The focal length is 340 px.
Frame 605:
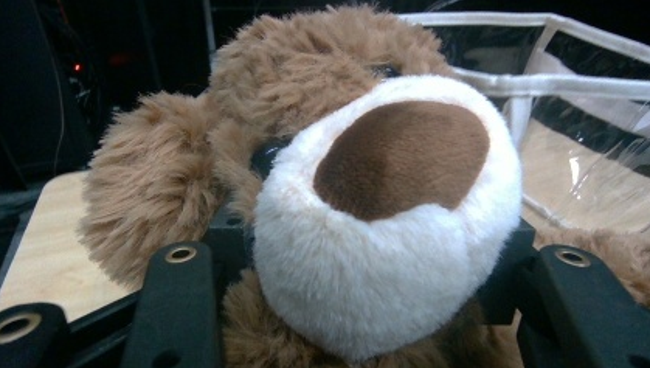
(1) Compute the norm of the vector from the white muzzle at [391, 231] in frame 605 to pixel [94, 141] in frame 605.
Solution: 1628 millimetres
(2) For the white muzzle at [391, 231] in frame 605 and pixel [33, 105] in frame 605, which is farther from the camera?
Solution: pixel [33, 105] in frame 605
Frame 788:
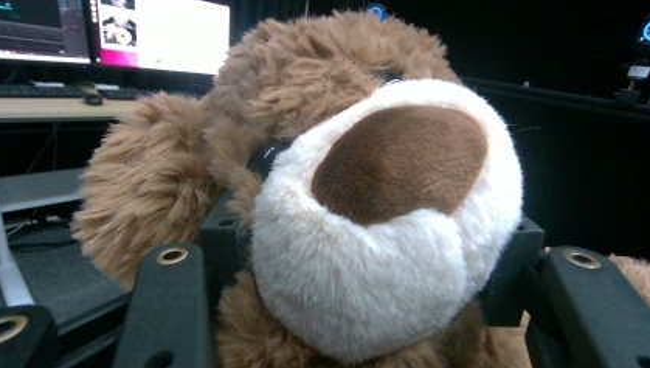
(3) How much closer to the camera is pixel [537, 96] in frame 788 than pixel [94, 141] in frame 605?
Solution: 300 millimetres
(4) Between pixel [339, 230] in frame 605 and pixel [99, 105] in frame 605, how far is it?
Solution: 1930 millimetres
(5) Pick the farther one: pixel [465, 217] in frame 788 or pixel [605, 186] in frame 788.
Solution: pixel [605, 186] in frame 788
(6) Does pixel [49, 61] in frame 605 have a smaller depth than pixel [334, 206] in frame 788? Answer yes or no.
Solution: no
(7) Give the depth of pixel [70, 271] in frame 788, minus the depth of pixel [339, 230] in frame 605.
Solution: 1350 millimetres
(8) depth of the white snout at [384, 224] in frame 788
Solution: 65 millimetres
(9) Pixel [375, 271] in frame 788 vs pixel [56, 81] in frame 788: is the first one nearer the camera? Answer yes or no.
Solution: yes
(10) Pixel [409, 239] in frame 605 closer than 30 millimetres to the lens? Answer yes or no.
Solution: no
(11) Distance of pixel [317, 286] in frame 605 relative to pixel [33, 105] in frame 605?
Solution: 1520 millimetres
